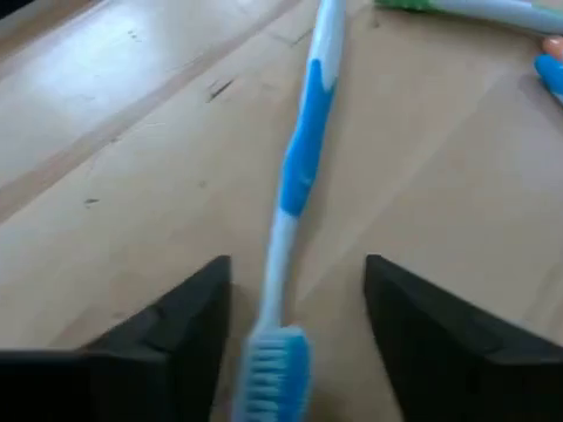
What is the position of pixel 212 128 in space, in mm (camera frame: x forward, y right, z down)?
(85, -16, -19)

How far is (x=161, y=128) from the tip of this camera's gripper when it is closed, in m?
0.06

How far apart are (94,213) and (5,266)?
0.02 meters

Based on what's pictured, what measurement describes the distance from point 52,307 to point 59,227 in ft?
0.06

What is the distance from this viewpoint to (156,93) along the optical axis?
8.9cm

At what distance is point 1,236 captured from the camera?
7.4 centimetres

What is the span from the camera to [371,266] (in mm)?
79

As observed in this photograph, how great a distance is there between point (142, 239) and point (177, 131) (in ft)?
0.09

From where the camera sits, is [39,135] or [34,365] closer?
[34,365]

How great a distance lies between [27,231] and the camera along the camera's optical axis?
75mm

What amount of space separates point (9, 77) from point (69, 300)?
6.8cm

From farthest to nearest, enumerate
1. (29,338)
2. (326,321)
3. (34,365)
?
1. (326,321)
2. (29,338)
3. (34,365)

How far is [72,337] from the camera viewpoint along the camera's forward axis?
2.59 inches

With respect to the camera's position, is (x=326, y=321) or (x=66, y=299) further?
(x=326, y=321)

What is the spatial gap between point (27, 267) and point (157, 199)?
2.8cm

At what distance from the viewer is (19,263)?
0.236 ft

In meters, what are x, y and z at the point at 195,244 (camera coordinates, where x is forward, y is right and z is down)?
(0.074, -0.017, 0.007)

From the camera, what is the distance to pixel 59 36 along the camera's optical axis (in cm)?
10.7

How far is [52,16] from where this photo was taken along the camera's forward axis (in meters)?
0.11

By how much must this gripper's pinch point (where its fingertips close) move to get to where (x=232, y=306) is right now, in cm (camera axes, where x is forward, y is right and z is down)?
(-3.9, -1.3, -0.2)

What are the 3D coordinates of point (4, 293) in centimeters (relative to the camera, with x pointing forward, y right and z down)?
(6.9, -5.3, 1.6)

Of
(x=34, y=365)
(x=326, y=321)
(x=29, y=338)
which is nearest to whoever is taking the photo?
(x=34, y=365)

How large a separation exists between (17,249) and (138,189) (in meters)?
0.03

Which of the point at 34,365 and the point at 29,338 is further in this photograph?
the point at 29,338

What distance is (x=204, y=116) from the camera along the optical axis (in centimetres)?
8.6
